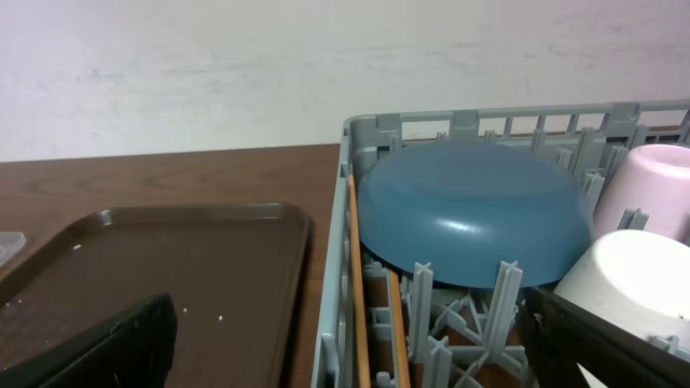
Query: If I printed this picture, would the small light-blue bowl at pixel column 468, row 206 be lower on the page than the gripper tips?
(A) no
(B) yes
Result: A
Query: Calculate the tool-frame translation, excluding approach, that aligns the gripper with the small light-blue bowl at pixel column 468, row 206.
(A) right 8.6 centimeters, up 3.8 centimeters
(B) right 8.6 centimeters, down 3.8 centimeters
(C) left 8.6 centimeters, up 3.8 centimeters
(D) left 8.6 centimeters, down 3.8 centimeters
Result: B
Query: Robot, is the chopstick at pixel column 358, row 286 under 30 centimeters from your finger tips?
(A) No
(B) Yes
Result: B
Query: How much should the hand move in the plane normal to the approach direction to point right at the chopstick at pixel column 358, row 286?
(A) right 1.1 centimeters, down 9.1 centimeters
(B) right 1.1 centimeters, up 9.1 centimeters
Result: A
